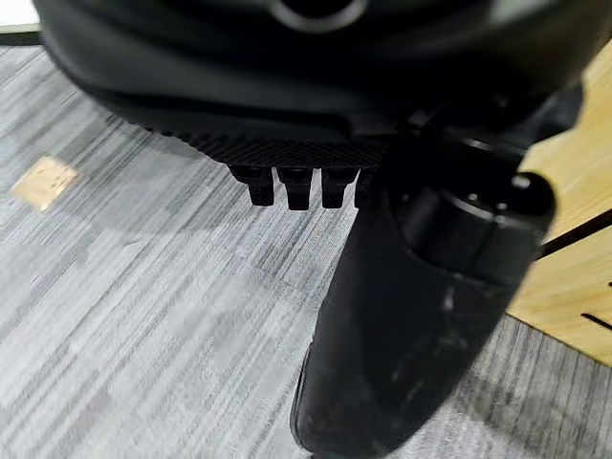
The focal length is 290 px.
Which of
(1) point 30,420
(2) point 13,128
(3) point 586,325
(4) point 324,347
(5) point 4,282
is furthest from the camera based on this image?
(2) point 13,128

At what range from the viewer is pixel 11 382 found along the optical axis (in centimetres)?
53.5

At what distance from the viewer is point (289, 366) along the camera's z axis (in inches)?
21.66

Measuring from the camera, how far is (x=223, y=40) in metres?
0.041

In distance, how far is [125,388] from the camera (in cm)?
53.4

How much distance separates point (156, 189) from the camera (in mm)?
700

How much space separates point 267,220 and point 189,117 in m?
0.621

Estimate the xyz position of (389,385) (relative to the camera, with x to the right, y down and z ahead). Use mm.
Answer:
(15, 32, 64)

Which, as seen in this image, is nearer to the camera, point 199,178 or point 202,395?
point 202,395

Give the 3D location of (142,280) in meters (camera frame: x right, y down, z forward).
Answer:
(-0.375, 0.083, 0.613)

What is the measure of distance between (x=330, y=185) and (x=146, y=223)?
25.67 inches

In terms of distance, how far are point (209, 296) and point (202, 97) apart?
0.604m

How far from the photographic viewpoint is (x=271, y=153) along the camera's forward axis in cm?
8.1

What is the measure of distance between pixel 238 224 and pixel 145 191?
0.808ft

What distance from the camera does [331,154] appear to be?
77 mm

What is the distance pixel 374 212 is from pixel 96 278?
74.2 cm

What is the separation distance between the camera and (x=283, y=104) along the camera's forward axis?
51mm

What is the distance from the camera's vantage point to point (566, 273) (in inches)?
13.78

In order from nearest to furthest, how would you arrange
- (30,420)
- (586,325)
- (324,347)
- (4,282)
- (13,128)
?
(324,347) < (586,325) < (30,420) < (4,282) < (13,128)

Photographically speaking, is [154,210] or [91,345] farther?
[154,210]

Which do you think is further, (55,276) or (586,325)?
(55,276)

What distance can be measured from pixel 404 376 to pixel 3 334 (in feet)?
2.751

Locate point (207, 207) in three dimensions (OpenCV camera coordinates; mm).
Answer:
(-265, -78, 681)
